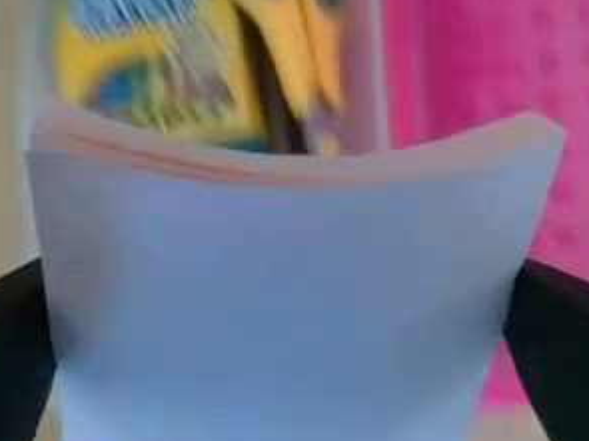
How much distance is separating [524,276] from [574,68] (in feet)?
0.583

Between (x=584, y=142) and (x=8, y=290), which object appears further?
(x=584, y=142)

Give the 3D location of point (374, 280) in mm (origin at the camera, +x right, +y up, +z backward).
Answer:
(11, -8, -90)

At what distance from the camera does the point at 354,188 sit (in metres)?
0.081

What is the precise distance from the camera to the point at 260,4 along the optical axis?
0.226 meters

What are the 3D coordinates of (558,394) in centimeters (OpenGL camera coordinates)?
(3.8, -2.5, -9.9)

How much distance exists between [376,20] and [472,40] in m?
0.039

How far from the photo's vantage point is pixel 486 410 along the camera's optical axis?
0.839ft

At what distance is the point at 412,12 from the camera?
26.5cm

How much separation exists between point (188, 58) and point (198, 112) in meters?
0.020

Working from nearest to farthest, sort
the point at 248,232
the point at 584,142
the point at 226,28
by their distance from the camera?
the point at 248,232, the point at 226,28, the point at 584,142

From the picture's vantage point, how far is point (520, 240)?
3.95 inches

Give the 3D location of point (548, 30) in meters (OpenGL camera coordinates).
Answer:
(0.098, 0.074, -0.258)

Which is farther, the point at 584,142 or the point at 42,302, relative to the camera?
the point at 584,142

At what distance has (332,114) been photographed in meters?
0.251

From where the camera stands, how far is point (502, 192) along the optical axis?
3.59 inches

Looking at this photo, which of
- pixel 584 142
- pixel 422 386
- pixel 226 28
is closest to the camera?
pixel 422 386

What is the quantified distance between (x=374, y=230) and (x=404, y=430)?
0.140 feet

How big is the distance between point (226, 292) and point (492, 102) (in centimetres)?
19.9

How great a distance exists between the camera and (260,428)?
0.103 m

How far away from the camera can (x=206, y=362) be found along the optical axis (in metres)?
0.095

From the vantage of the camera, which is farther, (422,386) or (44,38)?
(44,38)

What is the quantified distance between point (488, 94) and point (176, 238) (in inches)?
8.06
